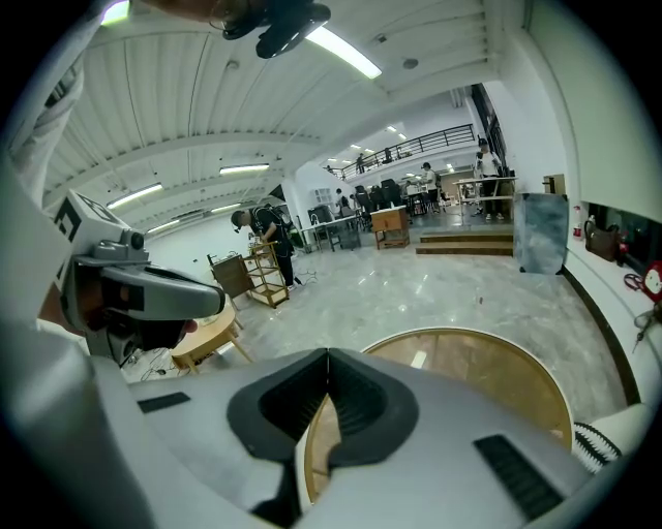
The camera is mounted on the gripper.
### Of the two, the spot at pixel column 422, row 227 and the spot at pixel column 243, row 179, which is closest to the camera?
The spot at pixel column 422, row 227

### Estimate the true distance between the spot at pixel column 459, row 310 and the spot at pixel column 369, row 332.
0.72 metres

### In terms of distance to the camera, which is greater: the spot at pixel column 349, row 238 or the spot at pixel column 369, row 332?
The spot at pixel column 349, row 238

